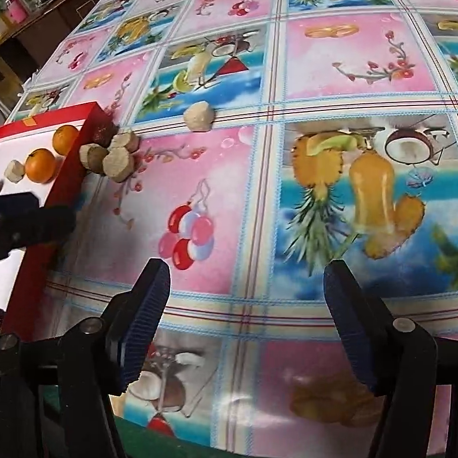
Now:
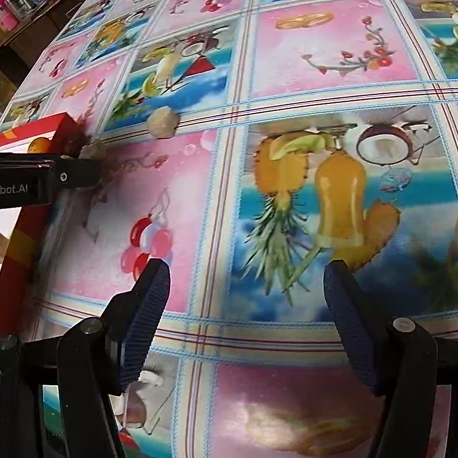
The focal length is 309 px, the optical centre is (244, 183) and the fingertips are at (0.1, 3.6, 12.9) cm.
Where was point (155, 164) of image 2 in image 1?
[192, 155]
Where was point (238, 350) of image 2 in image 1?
[283, 328]
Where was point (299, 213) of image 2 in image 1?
[336, 203]
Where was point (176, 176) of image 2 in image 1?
[215, 167]
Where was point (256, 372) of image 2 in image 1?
[302, 348]
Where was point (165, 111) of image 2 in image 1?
[203, 106]
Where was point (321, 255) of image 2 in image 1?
[358, 240]
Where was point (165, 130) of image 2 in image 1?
[203, 124]
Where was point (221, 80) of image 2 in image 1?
[255, 80]
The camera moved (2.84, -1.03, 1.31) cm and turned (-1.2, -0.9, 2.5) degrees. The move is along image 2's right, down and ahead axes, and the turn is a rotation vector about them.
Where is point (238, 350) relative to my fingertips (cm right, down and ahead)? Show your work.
In image 1: (283, 328)
Lens distortion: too large to triangulate
Depth ≈ 13.4 cm
Right of the camera ≈ -0.3 cm
Down from the camera ≈ 8.1 cm
Offset = (right, down, depth) - fingertips = (-0.3, 8.1, 13.4) - (0.1, 3.6, 12.9) = (-0.4, 4.5, 0.5) cm
Between the fingers? no
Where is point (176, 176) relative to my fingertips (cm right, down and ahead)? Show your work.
In image 1: (215, 167)
Lens distortion: small
With the camera's turn undone = (215, 167) rotated by (1.2, 0.9, -2.5) degrees = (219, 162)
Parallax in x = 219 - 176 = 43 px
Pixels from centre = 219 - 244 = -25 px
Depth = (focal length · move right - pixels from centre · move ahead) / parallax = (309 · 2.84 - (-25) · 1.31) / 43 = (877.56 - (-32.75)) / 43 = 910.31 / 43 = 21.2 cm
Right of the camera = (x - centre x) · depth / focal length = (176 - 244) · 21.2 / 309 = -4.7 cm
Down from the camera = (y - centre y) · depth / focal length = (176 - 183) · 21.2 / 309 = -0.5 cm
Offset = (right, down, depth) - fingertips = (-4.7, -0.5, 21.2) - (0.1, 3.6, 12.9) = (-4.8, -4.1, 8.3) cm
Between the fingers? no
